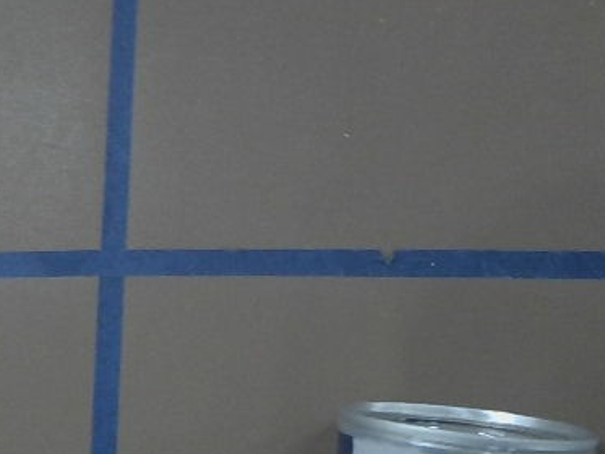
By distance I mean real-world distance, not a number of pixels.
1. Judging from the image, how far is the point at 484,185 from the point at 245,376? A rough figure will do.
about 0.11 m
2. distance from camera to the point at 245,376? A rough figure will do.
about 0.27 m
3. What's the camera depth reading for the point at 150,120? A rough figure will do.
about 0.29 m
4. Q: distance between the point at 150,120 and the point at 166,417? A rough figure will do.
about 0.11 m
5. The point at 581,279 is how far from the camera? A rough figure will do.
about 0.26 m
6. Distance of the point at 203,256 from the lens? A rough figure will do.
about 0.28 m
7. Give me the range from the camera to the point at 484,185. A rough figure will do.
about 0.27 m
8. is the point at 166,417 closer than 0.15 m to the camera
no
